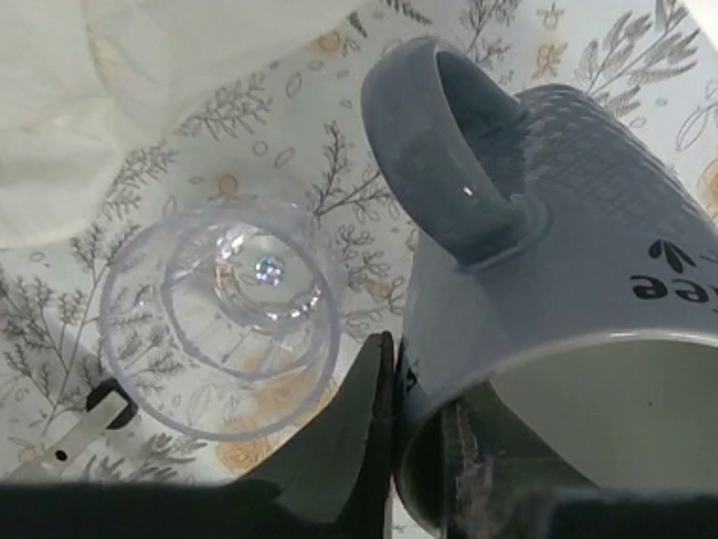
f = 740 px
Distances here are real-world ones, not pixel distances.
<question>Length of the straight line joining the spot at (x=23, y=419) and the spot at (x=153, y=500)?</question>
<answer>38.4 cm</answer>
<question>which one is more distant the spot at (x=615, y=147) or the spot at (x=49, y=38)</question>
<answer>The spot at (x=49, y=38)</answer>
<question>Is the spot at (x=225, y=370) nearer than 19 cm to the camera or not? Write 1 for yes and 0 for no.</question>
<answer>0</answer>
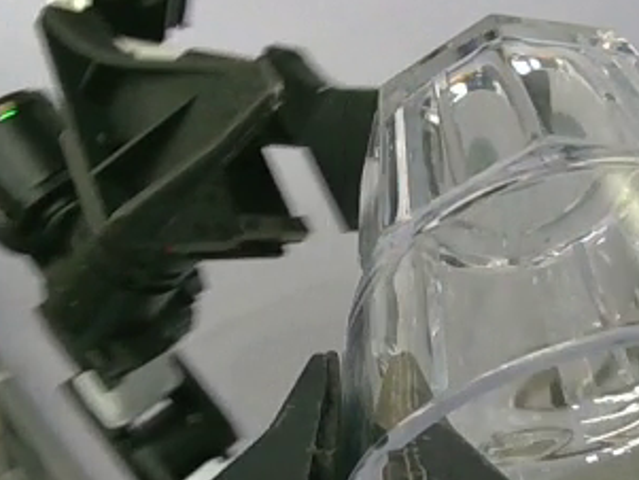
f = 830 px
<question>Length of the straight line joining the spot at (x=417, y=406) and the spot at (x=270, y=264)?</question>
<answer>70.5 cm</answer>
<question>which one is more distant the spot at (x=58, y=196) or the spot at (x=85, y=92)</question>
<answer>The spot at (x=58, y=196)</answer>
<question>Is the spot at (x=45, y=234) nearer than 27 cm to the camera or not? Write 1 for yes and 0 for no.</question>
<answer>0</answer>
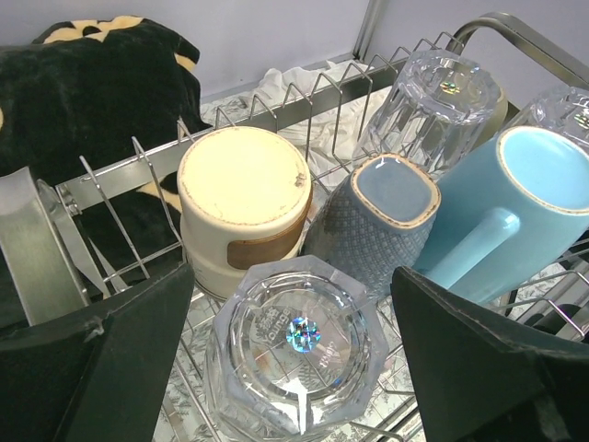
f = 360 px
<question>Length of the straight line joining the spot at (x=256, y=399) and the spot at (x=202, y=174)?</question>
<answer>10.0 cm</answer>
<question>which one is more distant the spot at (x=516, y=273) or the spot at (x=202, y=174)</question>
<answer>The spot at (x=516, y=273)</answer>
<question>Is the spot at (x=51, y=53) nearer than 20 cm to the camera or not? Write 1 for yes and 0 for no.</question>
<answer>0</answer>
